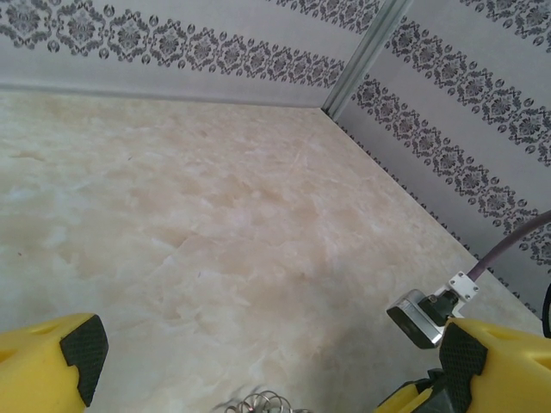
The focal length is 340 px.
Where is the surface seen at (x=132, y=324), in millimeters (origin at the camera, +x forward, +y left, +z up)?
(267, 109, -92)

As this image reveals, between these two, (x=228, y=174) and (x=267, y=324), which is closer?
(x=267, y=324)

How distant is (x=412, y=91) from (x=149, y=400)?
0.737 m

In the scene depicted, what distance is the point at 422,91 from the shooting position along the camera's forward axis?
0.710m

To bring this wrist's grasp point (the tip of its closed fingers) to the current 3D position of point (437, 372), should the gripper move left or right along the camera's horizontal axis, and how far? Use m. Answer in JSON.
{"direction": "right", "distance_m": 0.136}

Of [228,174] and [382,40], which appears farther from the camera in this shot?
[382,40]

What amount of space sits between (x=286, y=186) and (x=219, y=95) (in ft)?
0.808

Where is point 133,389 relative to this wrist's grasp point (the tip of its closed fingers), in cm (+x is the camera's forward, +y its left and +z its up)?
(14.2, 9.7, -9.2)

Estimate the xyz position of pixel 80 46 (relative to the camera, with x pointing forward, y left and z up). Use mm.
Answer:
(433, 245, 210)

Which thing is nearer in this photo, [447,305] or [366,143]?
[447,305]

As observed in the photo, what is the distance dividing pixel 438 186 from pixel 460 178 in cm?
4.5

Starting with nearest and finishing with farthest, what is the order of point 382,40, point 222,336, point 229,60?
point 222,336
point 229,60
point 382,40

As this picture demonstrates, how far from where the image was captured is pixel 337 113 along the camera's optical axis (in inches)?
33.58

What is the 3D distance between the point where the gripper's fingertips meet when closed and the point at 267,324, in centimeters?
23.9

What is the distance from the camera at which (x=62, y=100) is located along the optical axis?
0.417 meters

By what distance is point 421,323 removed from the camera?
255 millimetres

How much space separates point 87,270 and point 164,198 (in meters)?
0.119

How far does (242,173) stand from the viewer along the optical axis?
1.559 feet

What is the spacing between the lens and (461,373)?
8.5cm

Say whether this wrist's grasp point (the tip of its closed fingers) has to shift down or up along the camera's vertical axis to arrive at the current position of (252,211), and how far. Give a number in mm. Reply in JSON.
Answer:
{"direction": "up", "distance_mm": 32}

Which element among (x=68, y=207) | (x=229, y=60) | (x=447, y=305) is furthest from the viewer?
(x=229, y=60)

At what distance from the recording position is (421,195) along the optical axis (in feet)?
2.436

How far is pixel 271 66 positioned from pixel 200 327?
52.8 cm

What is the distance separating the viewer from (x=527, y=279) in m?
0.625

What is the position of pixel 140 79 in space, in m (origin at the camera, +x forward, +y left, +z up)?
(0.514, 0.197, 0.198)

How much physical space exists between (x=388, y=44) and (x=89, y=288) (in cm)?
75.8

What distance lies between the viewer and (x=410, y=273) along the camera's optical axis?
0.482m
